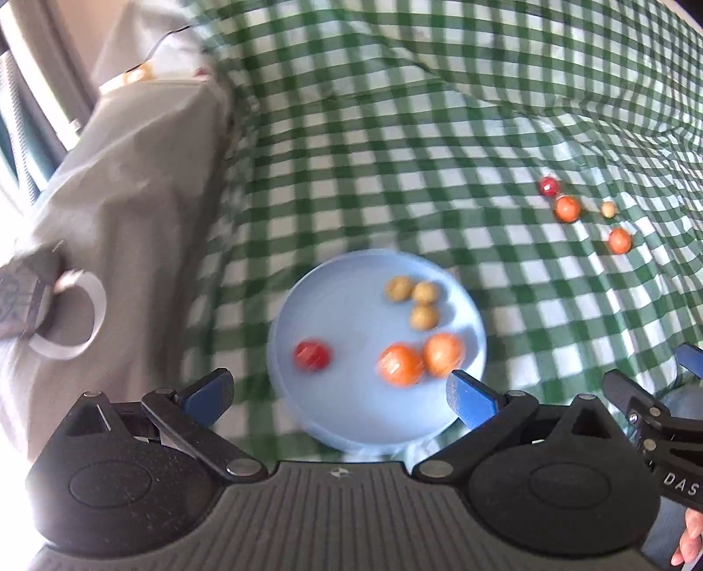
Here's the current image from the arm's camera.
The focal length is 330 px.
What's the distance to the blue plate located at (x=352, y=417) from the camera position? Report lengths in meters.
0.269 m

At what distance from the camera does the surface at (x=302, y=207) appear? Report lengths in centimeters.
40.7 cm

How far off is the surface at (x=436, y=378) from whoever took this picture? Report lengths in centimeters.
28.1 cm

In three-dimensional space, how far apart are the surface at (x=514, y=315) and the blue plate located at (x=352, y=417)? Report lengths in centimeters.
20.0 cm

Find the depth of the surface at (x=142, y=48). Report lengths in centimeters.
39.8 cm

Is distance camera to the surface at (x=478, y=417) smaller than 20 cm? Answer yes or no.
yes

